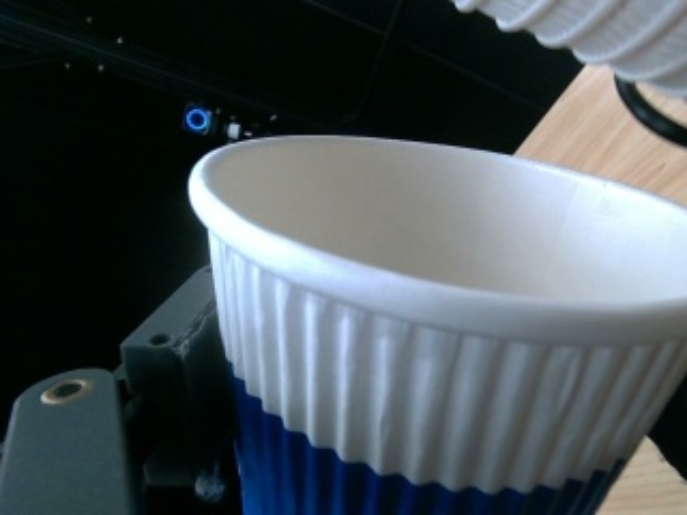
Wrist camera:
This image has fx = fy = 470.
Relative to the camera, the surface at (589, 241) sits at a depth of 9.0 centimetres.
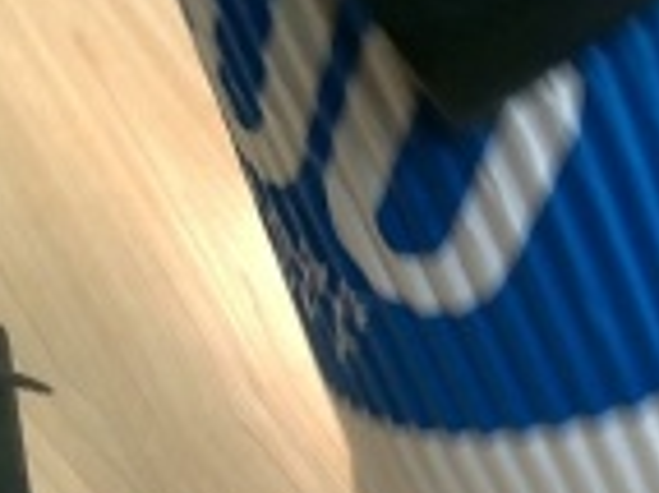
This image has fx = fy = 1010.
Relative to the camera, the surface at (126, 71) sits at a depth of 40.1 centimetres.
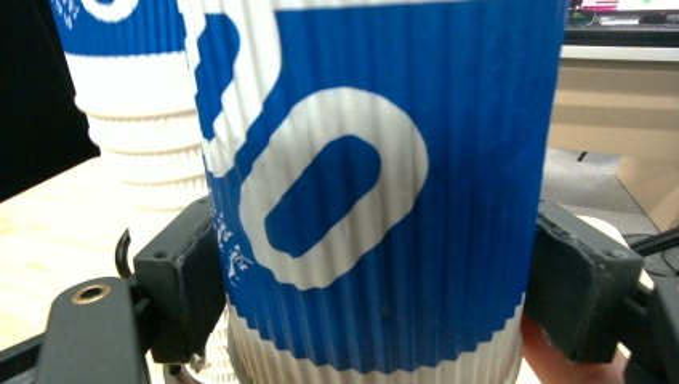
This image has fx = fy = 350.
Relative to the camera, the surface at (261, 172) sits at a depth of 4.9 centimetres.
